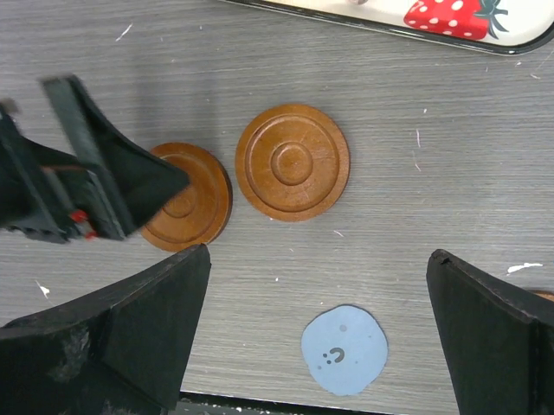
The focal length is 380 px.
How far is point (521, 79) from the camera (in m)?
0.32
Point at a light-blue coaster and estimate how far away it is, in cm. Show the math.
Pixel: (344, 345)
Edges: (316, 317), (372, 381)
Apparent size = sqrt((372 - 316)**2 + (381 - 317)**2) = 85 px
Real size ~ 8.2 cm
Depth = focal length * real size / apparent size = 380 * 8.2 / 85 = 36.7 cm
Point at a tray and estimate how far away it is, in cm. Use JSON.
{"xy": [497, 26], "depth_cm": 31.8}
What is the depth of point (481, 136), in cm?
33.1
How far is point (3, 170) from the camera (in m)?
0.21
